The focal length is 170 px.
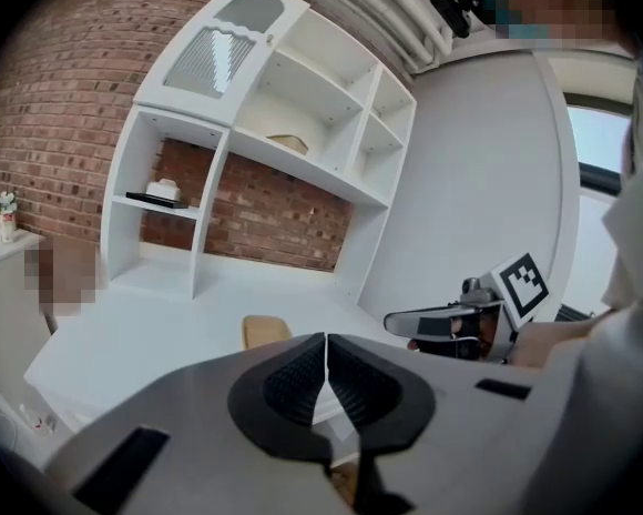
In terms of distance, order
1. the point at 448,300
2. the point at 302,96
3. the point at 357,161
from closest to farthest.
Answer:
the point at 302,96 < the point at 448,300 < the point at 357,161

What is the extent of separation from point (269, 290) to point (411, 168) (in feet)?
3.965

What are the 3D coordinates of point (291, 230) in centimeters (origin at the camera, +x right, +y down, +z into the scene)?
(-16.5, -14.7, 89.1)

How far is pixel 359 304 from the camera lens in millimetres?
1220

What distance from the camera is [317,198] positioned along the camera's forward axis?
2.998 feet

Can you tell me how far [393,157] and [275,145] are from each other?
0.620m

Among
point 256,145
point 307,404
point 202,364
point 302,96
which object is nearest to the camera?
point 202,364

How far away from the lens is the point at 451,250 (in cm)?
77.2

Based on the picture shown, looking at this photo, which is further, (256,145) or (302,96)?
(302,96)

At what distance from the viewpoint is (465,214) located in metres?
0.728

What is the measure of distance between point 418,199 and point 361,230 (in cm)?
48.2

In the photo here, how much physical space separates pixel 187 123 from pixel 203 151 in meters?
0.303

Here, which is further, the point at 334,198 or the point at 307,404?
the point at 334,198

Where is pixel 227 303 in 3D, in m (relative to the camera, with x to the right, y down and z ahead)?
(-0.309, 0.154, 0.508)

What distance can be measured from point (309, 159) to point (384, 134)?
457 mm

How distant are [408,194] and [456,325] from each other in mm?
1110

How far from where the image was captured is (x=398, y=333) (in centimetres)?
18.6

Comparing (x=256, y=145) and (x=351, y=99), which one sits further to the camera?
(x=351, y=99)

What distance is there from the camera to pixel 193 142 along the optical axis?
1.505ft

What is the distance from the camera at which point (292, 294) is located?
29.10 inches

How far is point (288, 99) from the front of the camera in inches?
22.68

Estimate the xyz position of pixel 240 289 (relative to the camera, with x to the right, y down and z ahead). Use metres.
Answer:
(-0.321, 0.126, 0.623)

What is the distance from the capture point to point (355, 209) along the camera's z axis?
94.7cm
